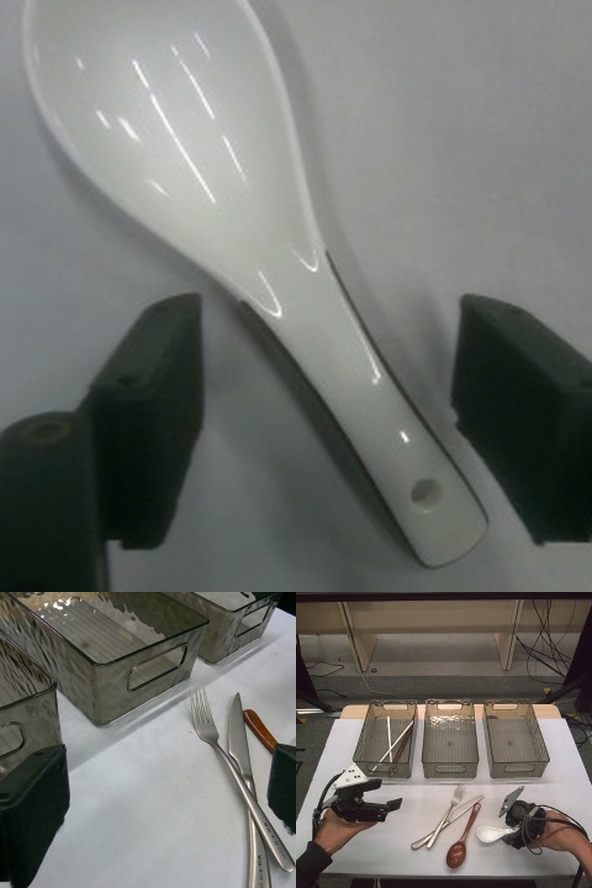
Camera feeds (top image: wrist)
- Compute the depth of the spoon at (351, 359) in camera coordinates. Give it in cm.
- About 11.0cm.
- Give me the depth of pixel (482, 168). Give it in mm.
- About 116mm.
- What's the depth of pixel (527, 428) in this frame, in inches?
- About 3.0in.
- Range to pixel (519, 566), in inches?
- About 4.6in.
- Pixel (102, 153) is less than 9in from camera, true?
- Yes.
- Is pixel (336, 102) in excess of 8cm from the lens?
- Yes.
